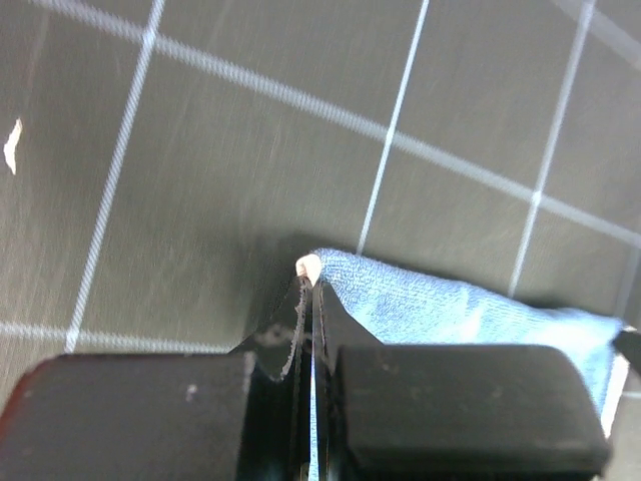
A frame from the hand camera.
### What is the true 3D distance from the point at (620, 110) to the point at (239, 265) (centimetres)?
25.3

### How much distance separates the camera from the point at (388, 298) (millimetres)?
172

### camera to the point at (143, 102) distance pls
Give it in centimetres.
13.9

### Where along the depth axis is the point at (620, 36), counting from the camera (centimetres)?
23.5

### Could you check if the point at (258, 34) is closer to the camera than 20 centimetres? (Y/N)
Y

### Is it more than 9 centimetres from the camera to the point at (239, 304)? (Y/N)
Y

